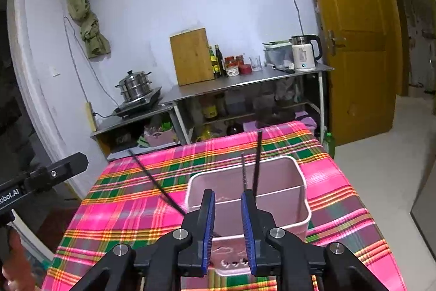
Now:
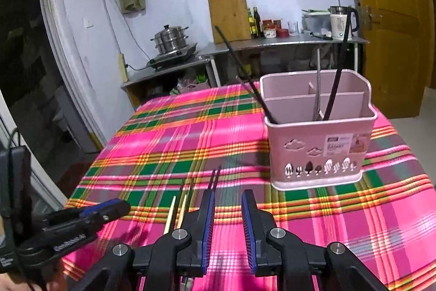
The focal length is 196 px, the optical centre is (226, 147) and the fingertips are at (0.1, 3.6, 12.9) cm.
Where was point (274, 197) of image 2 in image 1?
[217, 282]
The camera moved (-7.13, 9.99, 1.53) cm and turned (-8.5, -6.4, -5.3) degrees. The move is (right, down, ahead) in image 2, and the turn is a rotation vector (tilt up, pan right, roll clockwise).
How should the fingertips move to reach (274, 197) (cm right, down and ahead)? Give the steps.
Same point in image 1: (217, 282)
Lens distortion: too large to triangulate
Depth by eye ≈ 26.9 cm
Right of the camera ≈ 6.9 cm
Down from the camera ≈ 7.1 cm
Offset = (right, down, depth) - fingertips = (6.9, 7.1, 26.9) - (0.1, 3.6, 12.9) = (6.8, 3.5, 14.0) cm
Would closing now pinch that exact spot? no
